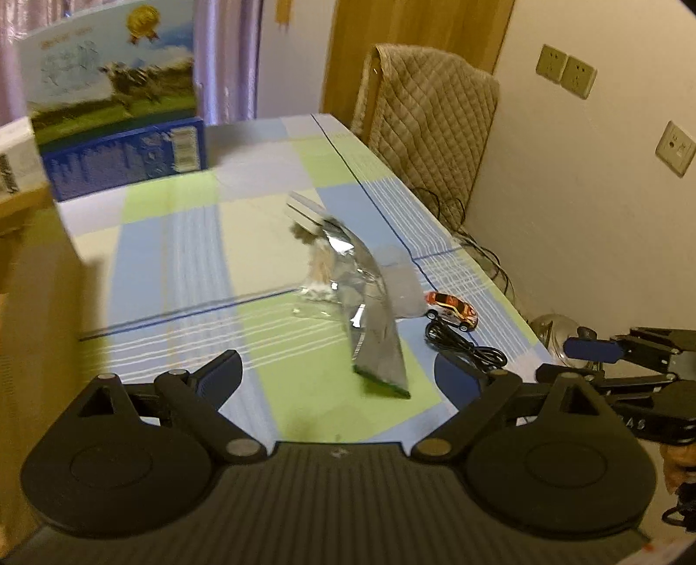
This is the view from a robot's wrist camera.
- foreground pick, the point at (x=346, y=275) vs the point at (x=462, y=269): The point at (x=346, y=275).
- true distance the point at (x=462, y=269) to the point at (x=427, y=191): 53.9 cm.
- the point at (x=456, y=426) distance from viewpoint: 6.8 cm.
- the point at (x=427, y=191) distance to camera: 88.9 cm.
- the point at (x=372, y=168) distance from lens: 54.6 cm.
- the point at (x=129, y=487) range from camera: 4.1 cm.
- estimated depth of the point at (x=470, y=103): 73.3 cm.
